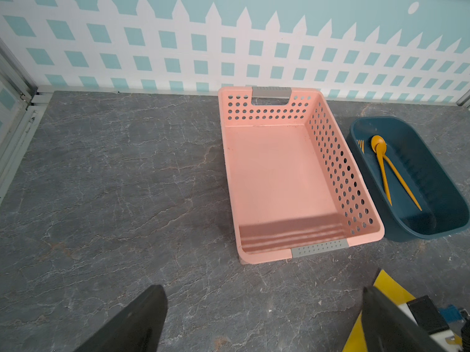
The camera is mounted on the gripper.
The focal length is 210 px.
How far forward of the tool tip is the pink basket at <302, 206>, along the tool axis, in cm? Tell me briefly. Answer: Looks like 26.0 centimeters.
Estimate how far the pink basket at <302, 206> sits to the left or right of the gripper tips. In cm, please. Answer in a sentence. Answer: My estimate is 7.8 centimeters right.
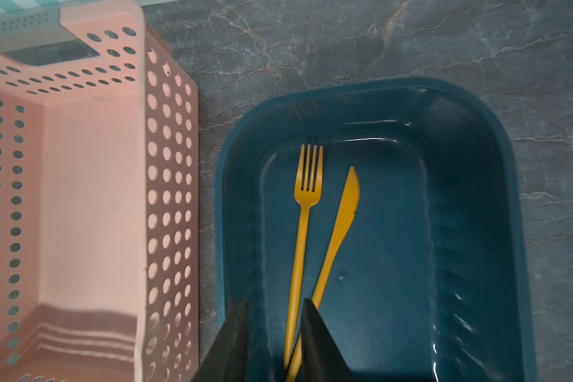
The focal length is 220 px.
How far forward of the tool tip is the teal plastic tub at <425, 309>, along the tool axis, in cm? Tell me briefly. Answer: Looks like 5.0 centimeters.
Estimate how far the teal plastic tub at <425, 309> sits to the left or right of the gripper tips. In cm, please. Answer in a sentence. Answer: My estimate is 11.9 centimeters right.
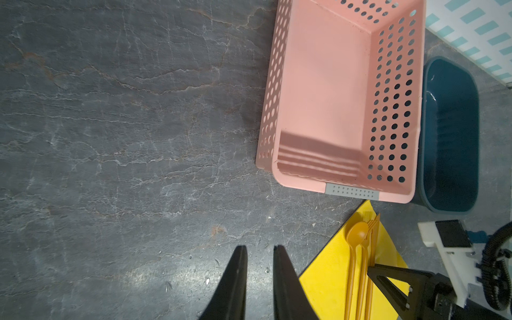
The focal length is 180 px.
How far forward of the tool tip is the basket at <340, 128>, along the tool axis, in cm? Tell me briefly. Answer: Looks like 22.6 centimeters.
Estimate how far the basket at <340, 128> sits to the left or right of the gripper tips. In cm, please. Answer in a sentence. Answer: My estimate is 14.0 centimeters right.
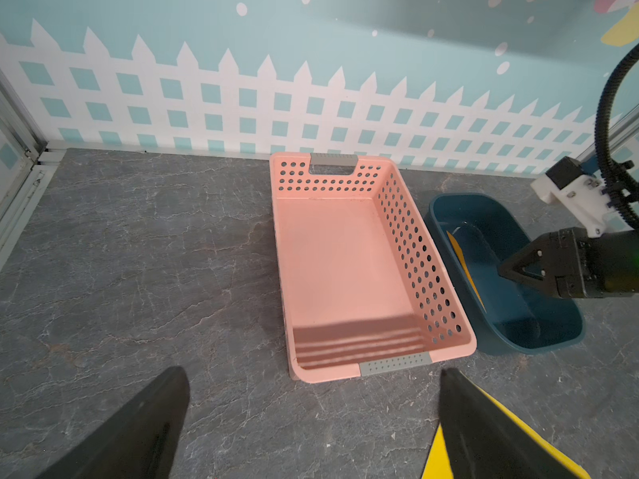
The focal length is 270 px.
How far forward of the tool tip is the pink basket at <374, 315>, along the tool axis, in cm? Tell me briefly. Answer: Looks like 22.7 centimeters.
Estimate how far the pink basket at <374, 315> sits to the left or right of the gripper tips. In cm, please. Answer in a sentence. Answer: My estimate is 9.2 centimeters right.
